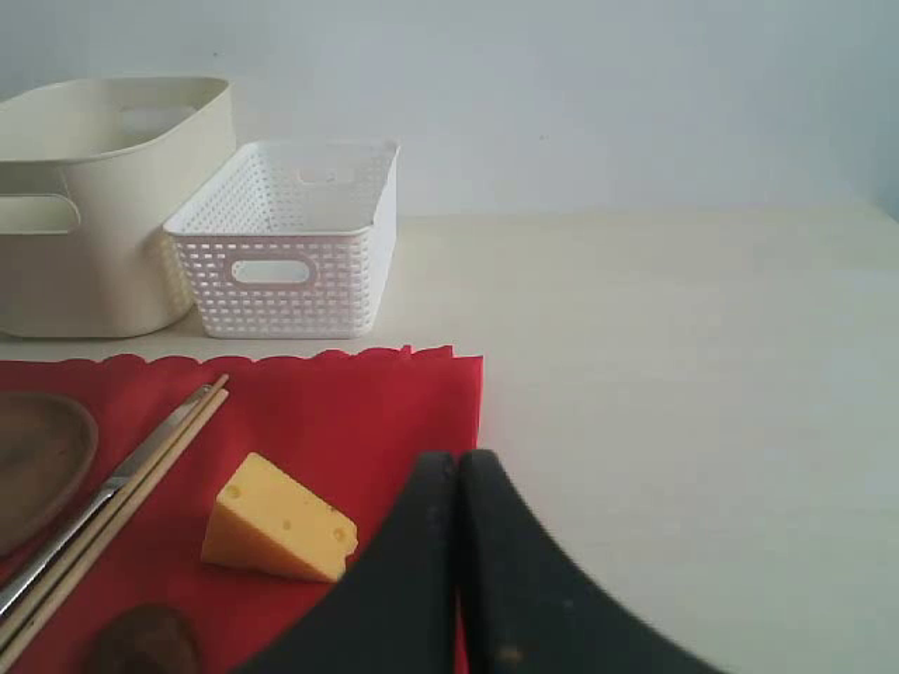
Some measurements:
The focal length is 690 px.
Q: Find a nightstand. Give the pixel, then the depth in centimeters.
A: I don't see any nightstand in this image.
